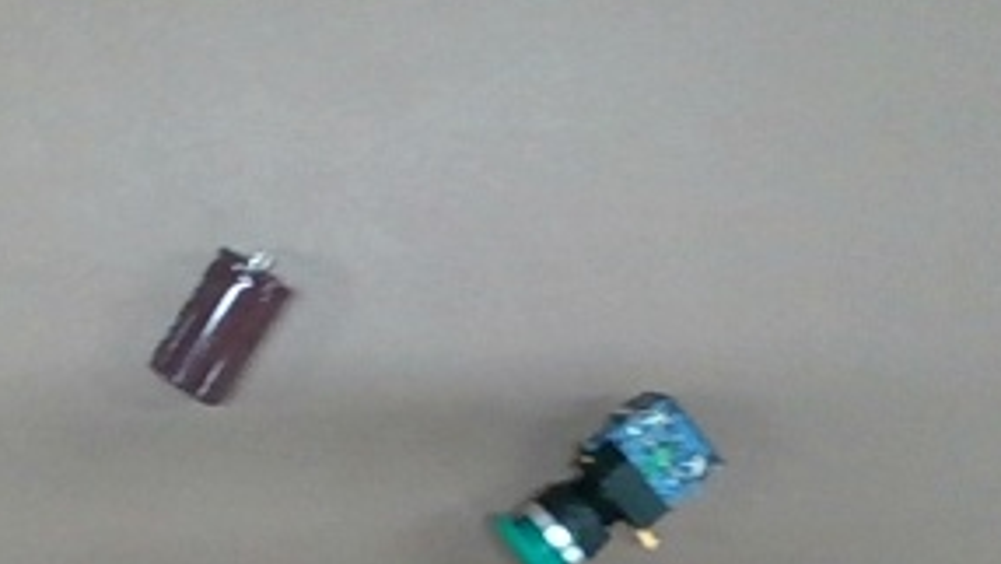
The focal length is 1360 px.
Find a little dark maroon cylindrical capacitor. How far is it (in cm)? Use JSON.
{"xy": [204, 352], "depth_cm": 48.0}
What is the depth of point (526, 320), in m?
0.50
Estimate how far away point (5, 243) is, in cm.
50.0
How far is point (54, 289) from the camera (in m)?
0.50
